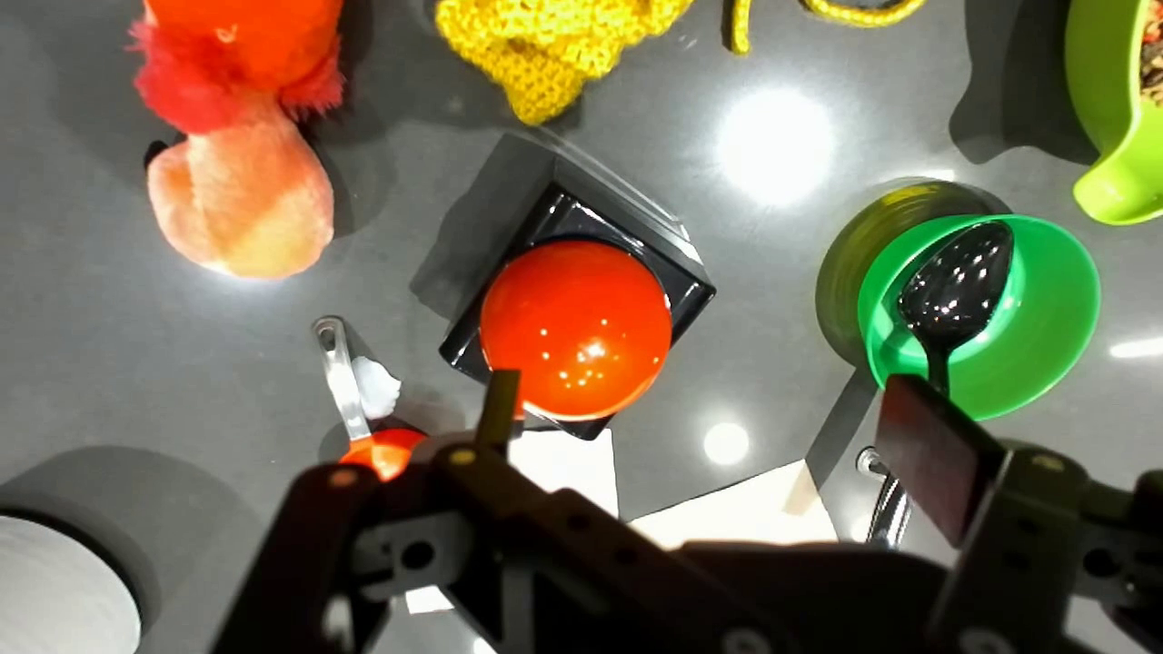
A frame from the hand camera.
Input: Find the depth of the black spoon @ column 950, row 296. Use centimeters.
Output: approximately 37.3 centimeters
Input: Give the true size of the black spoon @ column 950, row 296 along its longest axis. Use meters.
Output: approximately 0.077 meters
